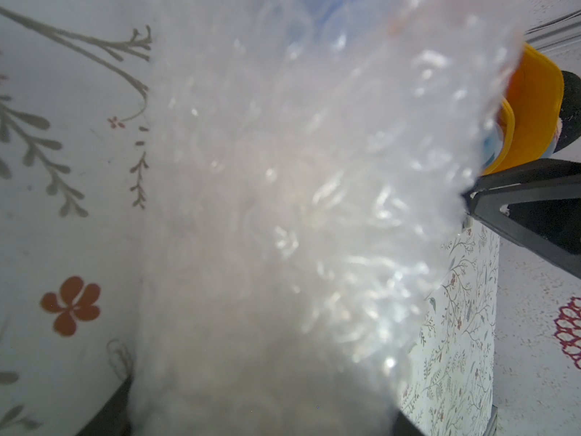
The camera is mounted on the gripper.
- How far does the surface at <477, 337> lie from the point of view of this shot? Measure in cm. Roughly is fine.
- 48 cm
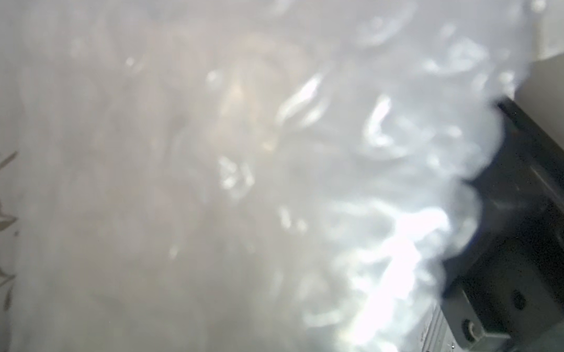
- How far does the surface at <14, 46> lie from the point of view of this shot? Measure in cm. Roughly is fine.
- 7 cm
